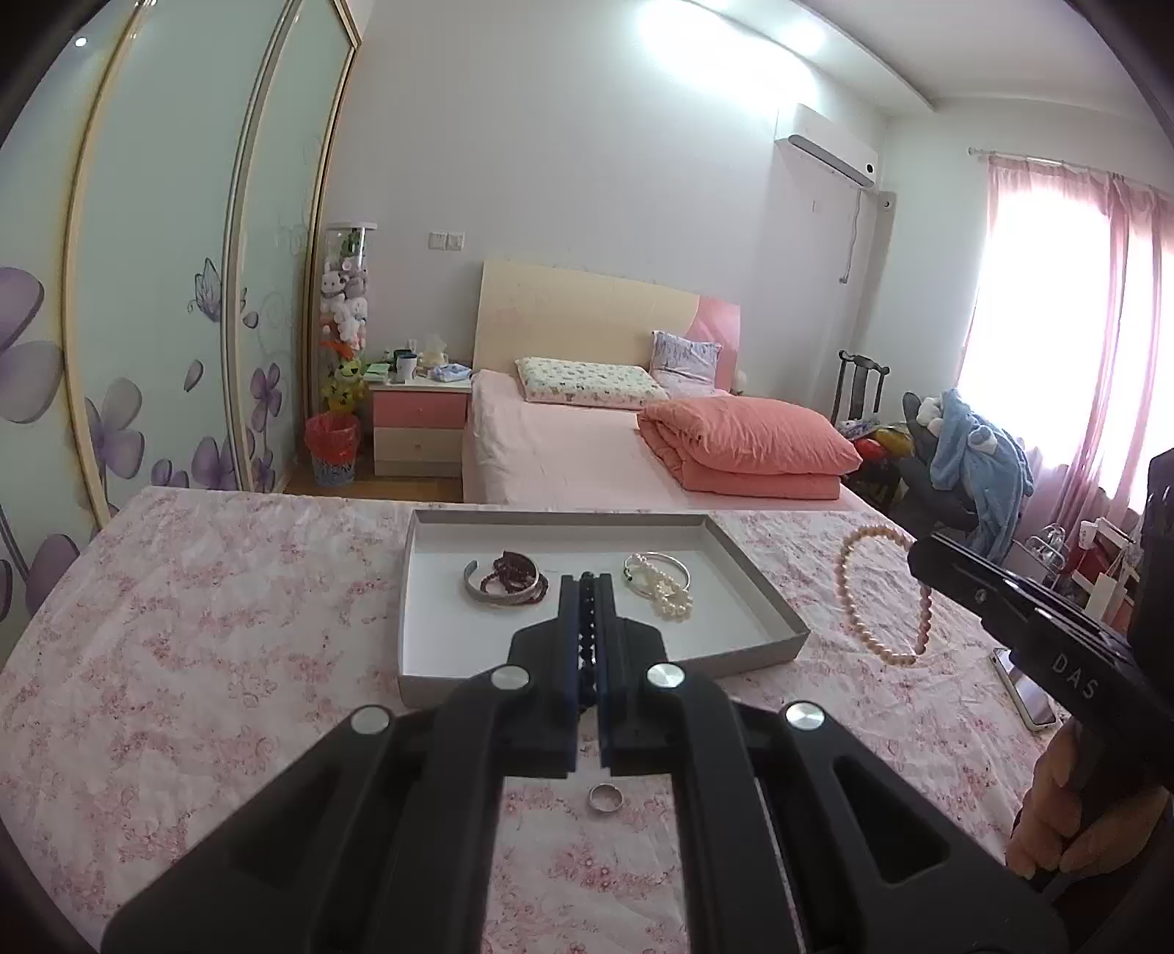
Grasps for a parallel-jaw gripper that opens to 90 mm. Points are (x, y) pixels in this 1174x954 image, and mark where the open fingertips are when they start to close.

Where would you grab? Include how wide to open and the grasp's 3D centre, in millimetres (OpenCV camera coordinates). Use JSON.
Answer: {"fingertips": [[459, 568], [528, 612]], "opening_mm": 81, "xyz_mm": [-81, 96, 379]}

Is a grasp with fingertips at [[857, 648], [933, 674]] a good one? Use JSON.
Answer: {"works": true}

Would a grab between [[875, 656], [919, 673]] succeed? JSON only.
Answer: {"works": true}

